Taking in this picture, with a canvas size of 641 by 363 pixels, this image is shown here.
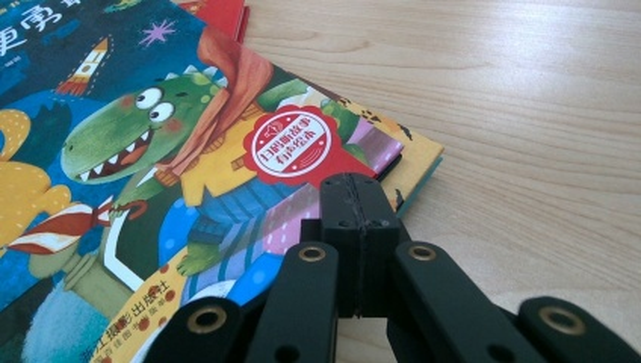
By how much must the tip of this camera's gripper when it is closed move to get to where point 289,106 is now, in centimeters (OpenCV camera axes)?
(-2.0, -3.4, 0.8)

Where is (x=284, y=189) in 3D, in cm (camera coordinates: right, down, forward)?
(-1.0, 0.3, 9.7)

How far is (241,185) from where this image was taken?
0.328 ft

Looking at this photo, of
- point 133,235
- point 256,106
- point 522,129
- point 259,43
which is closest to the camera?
point 133,235

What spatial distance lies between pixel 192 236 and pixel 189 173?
0.076ft

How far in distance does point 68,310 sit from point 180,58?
11.8 centimetres

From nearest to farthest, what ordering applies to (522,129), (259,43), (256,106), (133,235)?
(133,235)
(256,106)
(522,129)
(259,43)

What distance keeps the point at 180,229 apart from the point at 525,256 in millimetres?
119

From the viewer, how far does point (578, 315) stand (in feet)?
0.18

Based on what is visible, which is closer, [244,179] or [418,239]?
[244,179]

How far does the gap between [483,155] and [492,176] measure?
0.036 ft

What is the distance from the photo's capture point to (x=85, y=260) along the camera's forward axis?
0.308 ft

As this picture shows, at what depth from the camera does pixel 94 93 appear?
0.15 m

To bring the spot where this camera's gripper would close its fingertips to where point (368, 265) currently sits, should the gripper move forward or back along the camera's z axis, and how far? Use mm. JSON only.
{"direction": "back", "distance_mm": 39}

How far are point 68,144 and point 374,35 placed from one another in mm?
163

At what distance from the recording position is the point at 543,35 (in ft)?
0.56

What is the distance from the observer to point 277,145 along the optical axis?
10.7 cm

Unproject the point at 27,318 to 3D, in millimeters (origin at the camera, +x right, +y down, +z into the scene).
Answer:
(-88, 41, 98)

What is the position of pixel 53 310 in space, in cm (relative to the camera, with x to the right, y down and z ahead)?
(-7.2, 3.5, 8.8)

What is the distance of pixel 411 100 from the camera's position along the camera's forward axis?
0.16 meters

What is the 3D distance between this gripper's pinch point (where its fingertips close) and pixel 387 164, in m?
0.02

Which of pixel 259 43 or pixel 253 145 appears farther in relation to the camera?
pixel 259 43

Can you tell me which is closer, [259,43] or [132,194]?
[132,194]

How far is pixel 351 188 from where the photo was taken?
87 millimetres

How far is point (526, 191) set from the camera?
0.433 feet

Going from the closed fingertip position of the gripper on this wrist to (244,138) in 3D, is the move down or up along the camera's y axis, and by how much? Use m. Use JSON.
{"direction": "up", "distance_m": 0.021}

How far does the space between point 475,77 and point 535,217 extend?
0.08 meters
